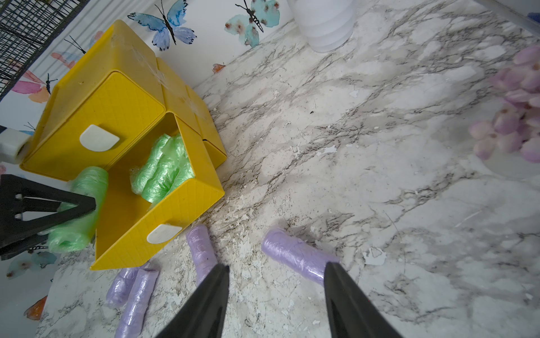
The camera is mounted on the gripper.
In an unmirrored copy of the camera image, which side of the purple roll seen at 285,248 would the green roll seen at 143,175 appear on: left or right?
A: right
B: left
B
Is the list [the purple roll seen at 285,248, the green roll seen at 143,175] already sorted by image x from largest to smallest, with x growing rightward?
A: no
B: yes
B
